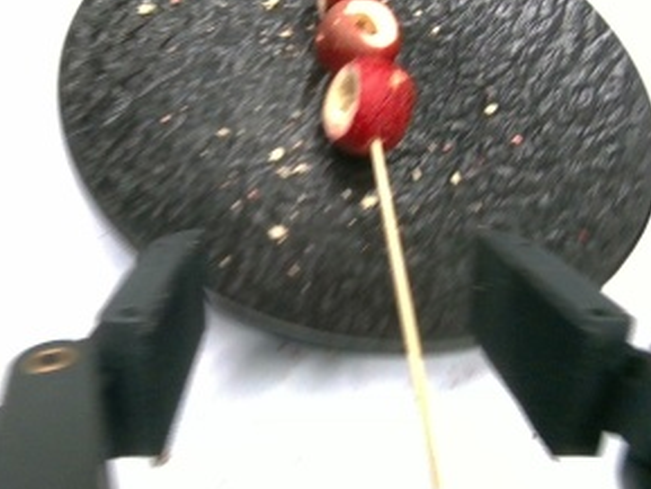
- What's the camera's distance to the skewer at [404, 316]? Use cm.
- Close to 13.4 centimetres.
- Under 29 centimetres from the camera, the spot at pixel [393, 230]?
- Yep
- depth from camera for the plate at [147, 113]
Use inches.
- Roughly 6.2 inches from the viewpoint.
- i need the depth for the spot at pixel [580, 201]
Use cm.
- Estimated at 16.6 centimetres.
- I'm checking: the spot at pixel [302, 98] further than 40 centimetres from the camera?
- Nope
